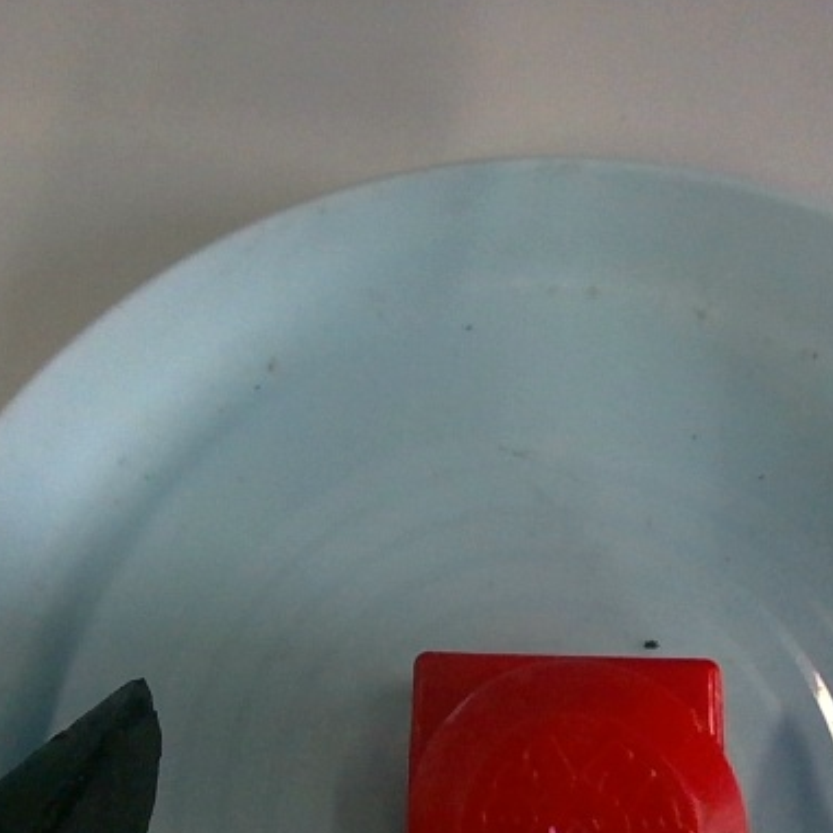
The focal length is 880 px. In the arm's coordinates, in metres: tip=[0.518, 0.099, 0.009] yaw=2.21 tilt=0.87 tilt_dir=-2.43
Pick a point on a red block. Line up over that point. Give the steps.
Red block: pixel (569, 829)
Going straight down, the gripper lands at: (519, 707)
Offset right in the picture ≈ 0.004 m
Offset up in the picture ≈ -0.013 m
Picture right, in the arm's axes = (cos(yaw), sin(yaw)) = (cos(2.21), sin(2.21)) = (-0.597, 0.803)
Picture up, in the arm's axes = (-sin(yaw), cos(yaw)) = (-0.803, -0.597)
Move = offset right * picture right + offset up * picture up = 0.004 * (-0.597, 0.803) + (-0.013) * (-0.803, -0.597) = (0.008, 0.011) m
New position = tip + move = (0.518, 0.099) + (0.008, 0.011) = (0.526, 0.110) m
Distance to move = sqrt(0.008^2 + 0.011^2) = 0.014 m
Lined up already (within 0.02 m)? 0.014 < 0.02, so yes
